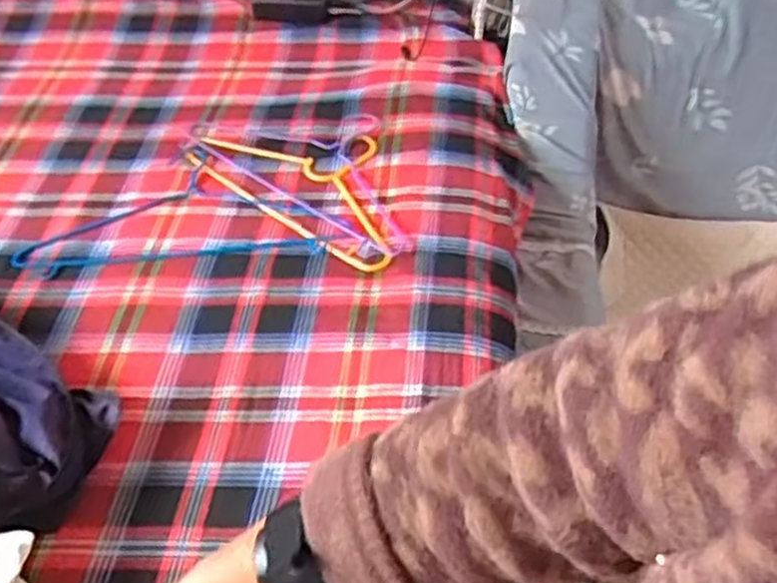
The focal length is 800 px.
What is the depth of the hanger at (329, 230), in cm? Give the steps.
Opposite edges: (197, 138), (395, 256)
True size ≈ 32.9 cm
Size in pixels = √((395 - 197)² + (256 - 138)²) = 230 px
Depth = focal length × true size / size in pixels = 800 × 32.9 / 230 = 114.4 cm
